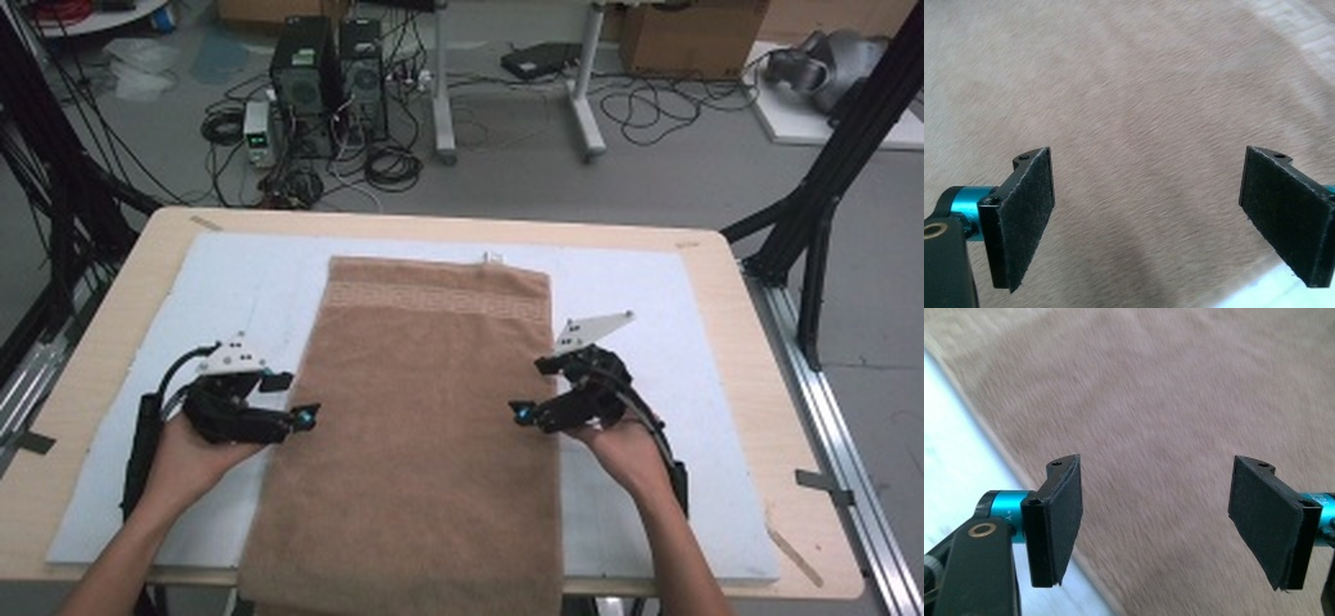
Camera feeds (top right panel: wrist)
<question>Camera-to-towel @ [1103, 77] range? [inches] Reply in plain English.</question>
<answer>7.9 inches.</answer>
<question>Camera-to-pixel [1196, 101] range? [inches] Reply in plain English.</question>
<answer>7.3 inches.</answer>
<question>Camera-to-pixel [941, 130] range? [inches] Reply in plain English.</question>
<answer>7.2 inches.</answer>
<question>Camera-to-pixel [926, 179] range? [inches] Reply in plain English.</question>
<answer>6.5 inches.</answer>
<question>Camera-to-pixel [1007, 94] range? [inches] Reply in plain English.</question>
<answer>7.7 inches.</answer>
